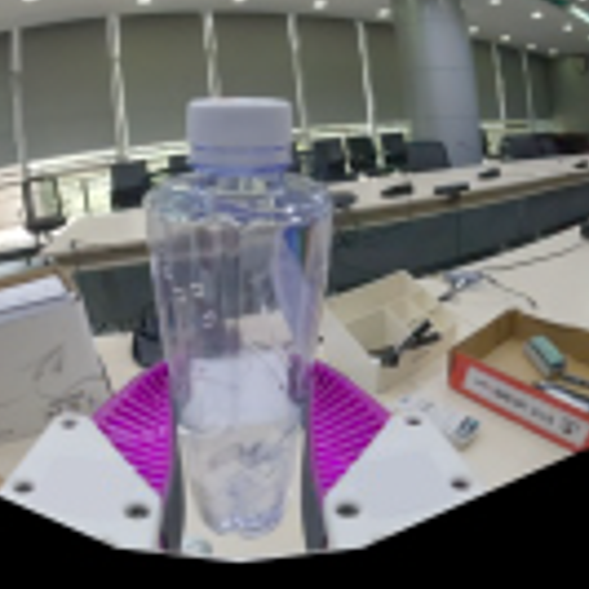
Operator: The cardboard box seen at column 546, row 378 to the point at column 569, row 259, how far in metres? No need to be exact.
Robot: roughly 0.7 m
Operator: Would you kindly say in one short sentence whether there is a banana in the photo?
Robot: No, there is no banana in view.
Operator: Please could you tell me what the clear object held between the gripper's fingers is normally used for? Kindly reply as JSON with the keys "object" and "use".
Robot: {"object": "clear plastic bottle", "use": "holding water or another drink"}
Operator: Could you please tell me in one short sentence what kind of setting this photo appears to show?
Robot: It appears to be an indoor meeting room or office with long tables and chairs.
